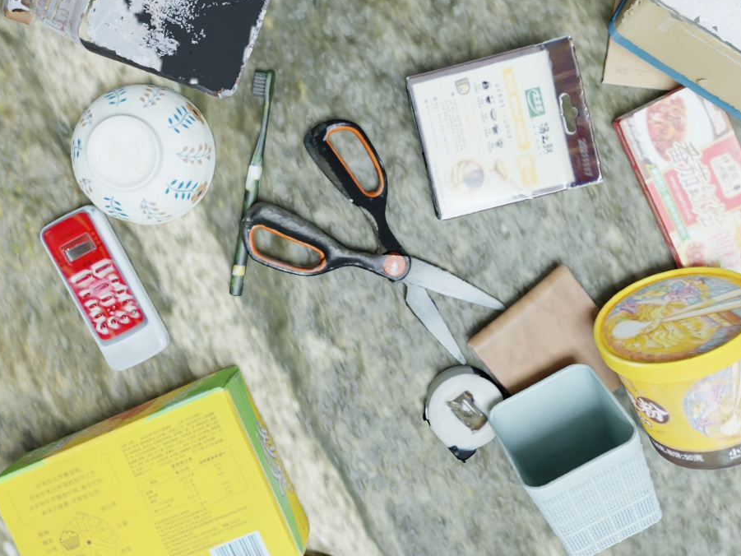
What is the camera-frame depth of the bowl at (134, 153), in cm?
59.0
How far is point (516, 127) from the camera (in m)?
0.556
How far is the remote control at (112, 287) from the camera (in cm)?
62.3
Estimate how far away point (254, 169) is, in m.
0.608
